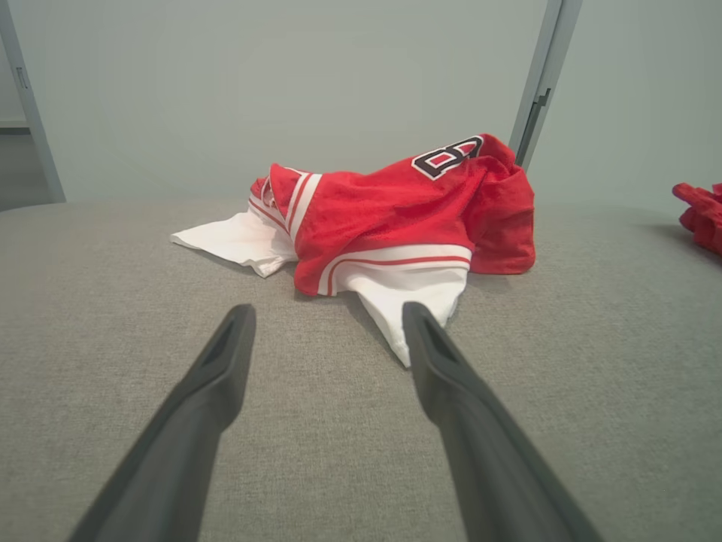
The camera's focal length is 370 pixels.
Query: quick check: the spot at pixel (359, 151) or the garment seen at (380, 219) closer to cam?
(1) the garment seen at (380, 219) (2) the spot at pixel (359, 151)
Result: 1
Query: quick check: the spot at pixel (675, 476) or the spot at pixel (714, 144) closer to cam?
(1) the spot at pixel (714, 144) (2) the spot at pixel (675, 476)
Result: 2
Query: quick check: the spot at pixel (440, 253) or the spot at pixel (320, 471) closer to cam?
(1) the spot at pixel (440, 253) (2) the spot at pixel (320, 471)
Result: 2
